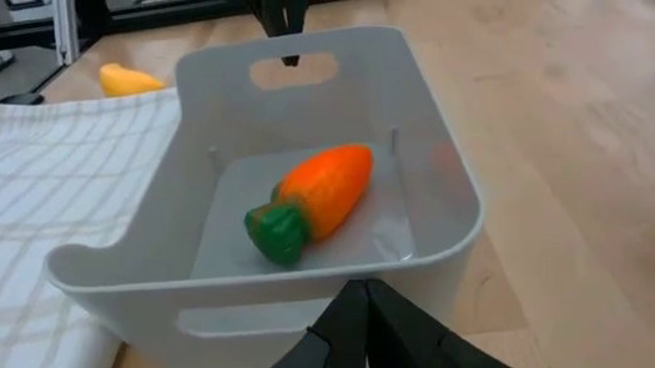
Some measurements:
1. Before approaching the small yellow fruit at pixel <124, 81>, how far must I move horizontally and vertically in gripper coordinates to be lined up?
Left by 19.8 cm, up by 5.0 cm
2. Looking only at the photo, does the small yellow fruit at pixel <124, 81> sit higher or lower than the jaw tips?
Higher
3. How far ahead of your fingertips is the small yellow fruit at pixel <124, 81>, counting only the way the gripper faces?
Around 30.1 cm
